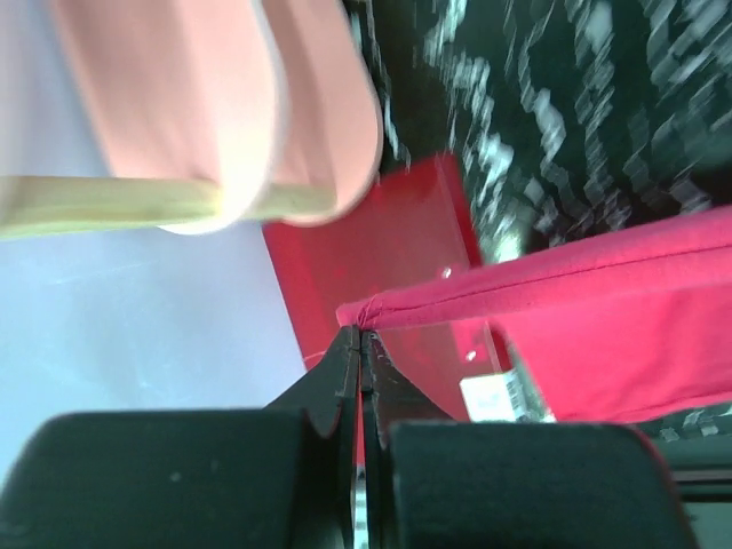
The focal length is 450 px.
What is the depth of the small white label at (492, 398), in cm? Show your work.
Actual size ≈ 5.7 cm
Edges: (466, 403), (522, 394)
Size in the image = √((522 - 466)² + (403 - 394)²) = 57 px
Distance = focal length × actual size / size in the image = 450 × 5.7 / 57 = 45.0 cm
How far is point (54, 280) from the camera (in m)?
0.324
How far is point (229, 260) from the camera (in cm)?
48.8
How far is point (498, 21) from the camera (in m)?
0.401
